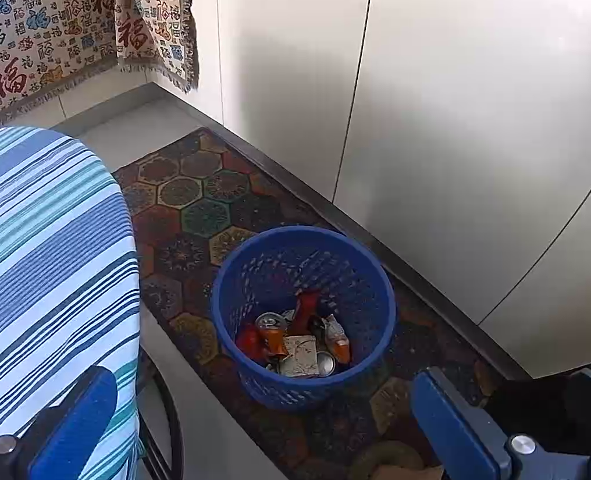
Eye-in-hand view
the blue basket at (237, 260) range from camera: 51.1 centimetres
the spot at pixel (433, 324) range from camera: 74.6 centimetres
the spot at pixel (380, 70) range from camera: 52.3 centimetres
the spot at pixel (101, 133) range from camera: 110.3 centimetres
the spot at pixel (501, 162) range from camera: 45.2 centimetres
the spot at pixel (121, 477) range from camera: 16.1 centimetres
